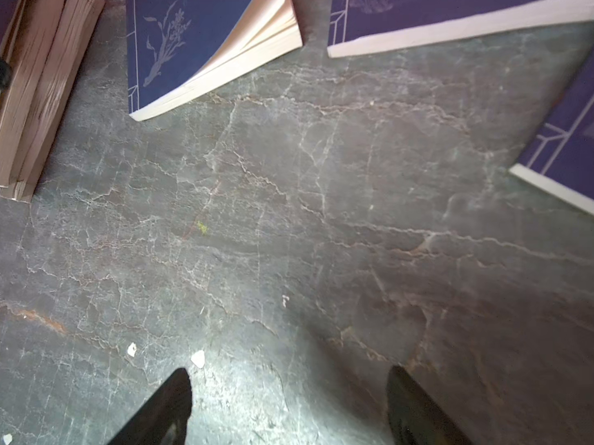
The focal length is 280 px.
### Moving forward 0.1 m along where it's aimed, does the hand stay short of the book at (202, 36)? True or false?
true

### Give me the in-plane correction for aiming the gripper at the book at (202, 36). Measure in meters.
left 0.055 m, up 0.113 m

